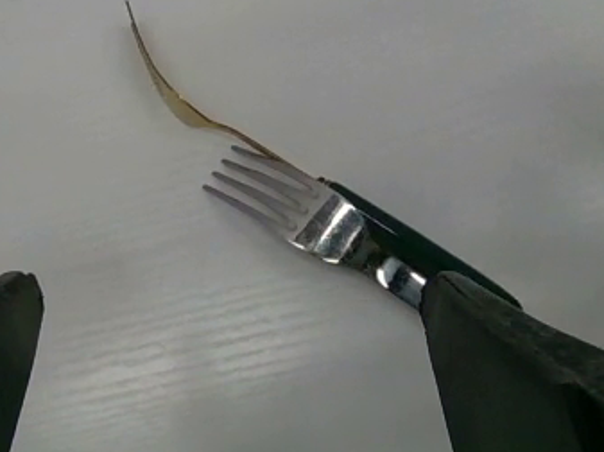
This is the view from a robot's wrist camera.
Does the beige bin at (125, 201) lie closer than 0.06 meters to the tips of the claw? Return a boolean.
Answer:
I can't see the beige bin here.
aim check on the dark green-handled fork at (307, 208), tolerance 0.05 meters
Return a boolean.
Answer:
false
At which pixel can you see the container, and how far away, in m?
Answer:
I can't spot any container.
